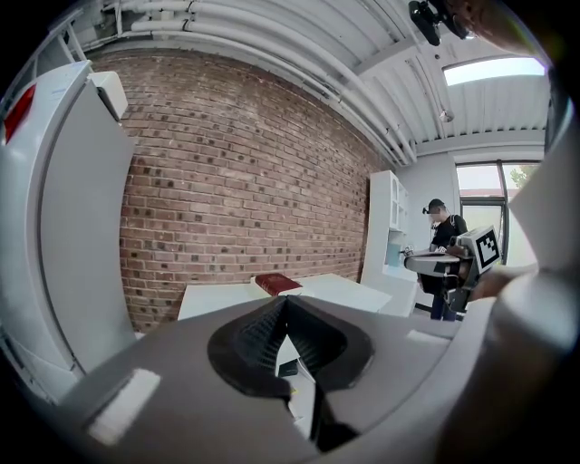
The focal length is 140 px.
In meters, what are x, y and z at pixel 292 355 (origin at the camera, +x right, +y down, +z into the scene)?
(0.018, 0.410, 0.346)

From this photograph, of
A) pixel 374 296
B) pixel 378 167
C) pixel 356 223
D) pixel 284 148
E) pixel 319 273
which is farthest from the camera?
pixel 378 167

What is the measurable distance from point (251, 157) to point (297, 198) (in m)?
0.457

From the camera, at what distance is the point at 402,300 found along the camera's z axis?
3.576ft

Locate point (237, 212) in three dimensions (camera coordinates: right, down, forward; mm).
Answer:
(-307, -101, 828)

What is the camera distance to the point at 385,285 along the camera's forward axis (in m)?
1.270

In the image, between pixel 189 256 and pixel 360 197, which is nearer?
pixel 189 256

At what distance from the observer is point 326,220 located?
1234mm

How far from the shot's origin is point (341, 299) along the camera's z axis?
76.6 centimetres

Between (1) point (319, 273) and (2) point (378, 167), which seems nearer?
(1) point (319, 273)

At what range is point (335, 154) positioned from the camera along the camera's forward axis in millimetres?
1272

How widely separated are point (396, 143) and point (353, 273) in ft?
6.700

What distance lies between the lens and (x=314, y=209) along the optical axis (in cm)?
114.6

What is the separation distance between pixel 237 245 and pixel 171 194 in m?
0.497

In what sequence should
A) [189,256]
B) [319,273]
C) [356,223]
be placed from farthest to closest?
[356,223]
[319,273]
[189,256]

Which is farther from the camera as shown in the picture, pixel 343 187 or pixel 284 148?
pixel 343 187

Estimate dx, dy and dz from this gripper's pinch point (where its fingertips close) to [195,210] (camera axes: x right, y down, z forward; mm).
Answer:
(-534, -157, 590)

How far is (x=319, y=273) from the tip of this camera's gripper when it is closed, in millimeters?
1214

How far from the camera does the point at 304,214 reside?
43.02 inches

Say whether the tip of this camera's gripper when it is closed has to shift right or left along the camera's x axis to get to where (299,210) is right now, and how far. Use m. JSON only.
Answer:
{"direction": "right", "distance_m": 0.092}

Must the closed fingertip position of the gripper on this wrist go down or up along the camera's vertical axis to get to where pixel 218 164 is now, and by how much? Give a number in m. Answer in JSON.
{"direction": "up", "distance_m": 0.447}

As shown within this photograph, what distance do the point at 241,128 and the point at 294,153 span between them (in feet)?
1.471

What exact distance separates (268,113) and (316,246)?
116.9cm

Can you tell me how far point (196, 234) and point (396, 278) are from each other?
1832 mm

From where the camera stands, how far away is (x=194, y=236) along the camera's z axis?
704mm

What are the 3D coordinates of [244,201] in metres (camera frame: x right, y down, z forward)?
(-0.272, -0.173, 0.845)

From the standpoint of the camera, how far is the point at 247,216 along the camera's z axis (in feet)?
2.833
